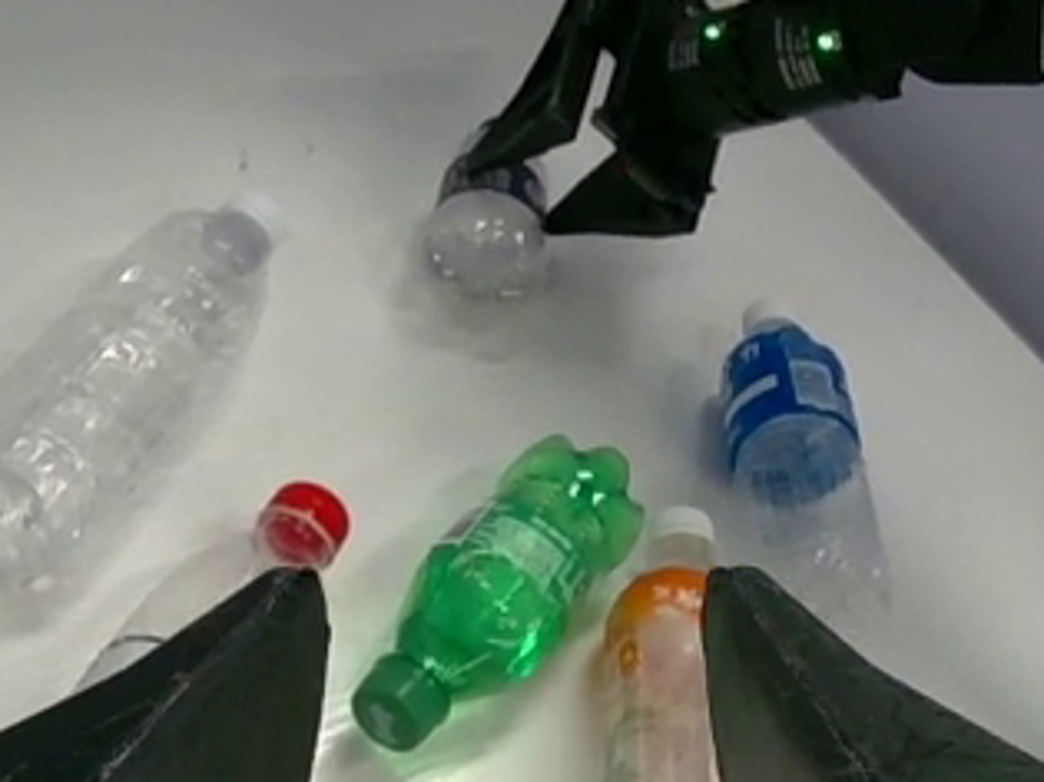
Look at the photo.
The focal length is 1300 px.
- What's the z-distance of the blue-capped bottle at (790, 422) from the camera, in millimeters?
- 609mm
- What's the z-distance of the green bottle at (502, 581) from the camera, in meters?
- 0.473m
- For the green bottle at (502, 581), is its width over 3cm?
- Yes
